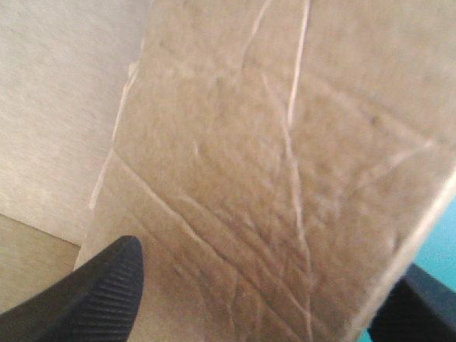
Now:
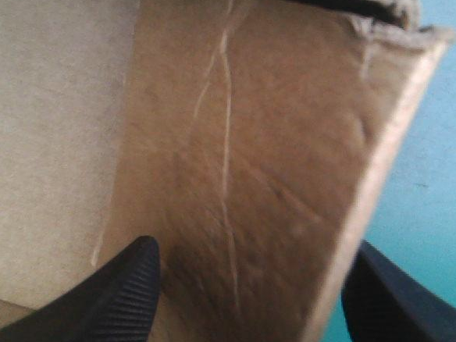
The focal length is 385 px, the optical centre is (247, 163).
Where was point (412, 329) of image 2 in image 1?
on the gripper
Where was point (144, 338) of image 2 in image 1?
on the gripper
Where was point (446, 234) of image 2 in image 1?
out of view
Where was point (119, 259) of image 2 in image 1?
on the gripper
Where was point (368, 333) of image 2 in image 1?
on the gripper
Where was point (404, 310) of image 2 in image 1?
on the gripper
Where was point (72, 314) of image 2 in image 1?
on the gripper
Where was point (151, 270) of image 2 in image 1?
on the gripper
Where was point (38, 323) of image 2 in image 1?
on the gripper
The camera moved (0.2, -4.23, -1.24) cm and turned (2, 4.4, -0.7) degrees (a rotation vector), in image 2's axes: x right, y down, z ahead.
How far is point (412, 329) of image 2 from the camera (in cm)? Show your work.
Match in image 1: it moves with the camera, so can't triangulate
Estimated depth ≈ 7.6 cm
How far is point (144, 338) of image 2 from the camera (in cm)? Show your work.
Match in image 1: it moves with the camera, so can't triangulate
Estimated depth ≈ 10.8 cm
